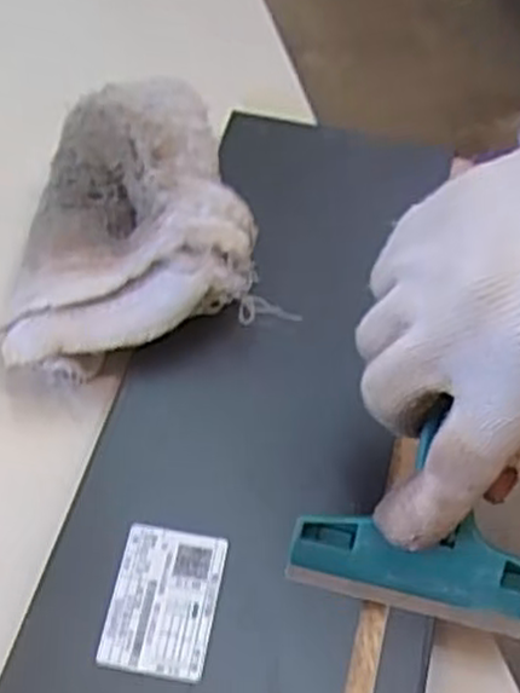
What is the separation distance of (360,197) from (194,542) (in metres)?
0.286

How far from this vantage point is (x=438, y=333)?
1.005 ft

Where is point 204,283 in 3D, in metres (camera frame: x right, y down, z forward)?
(-0.025, -0.027, 0.402)

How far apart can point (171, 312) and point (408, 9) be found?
87.6cm

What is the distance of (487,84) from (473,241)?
0.801 meters

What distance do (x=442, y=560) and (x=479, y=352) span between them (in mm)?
87

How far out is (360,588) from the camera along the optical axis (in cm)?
33.9

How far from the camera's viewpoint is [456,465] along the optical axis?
30.6cm

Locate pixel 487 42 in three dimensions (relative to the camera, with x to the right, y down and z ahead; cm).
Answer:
(25.3, -33.3, 108.8)

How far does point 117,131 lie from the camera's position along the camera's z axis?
45.8 centimetres

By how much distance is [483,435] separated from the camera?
0.979 feet

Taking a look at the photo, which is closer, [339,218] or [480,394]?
[480,394]

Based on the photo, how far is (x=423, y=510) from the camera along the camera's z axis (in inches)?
12.39

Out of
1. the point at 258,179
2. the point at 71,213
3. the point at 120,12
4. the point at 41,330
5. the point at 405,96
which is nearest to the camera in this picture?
the point at 41,330

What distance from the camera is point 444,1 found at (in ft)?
3.692

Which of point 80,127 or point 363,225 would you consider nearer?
point 80,127

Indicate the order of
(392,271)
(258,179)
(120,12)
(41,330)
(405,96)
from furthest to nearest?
1. (405,96)
2. (120,12)
3. (258,179)
4. (41,330)
5. (392,271)

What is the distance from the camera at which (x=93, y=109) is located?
0.462 m

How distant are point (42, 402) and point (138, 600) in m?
0.118

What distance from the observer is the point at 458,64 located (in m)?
1.058

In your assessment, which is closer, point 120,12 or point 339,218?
point 339,218

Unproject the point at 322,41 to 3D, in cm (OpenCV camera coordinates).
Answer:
(7.0, -35.0, 112.1)

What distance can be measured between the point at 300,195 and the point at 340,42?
62.7 centimetres
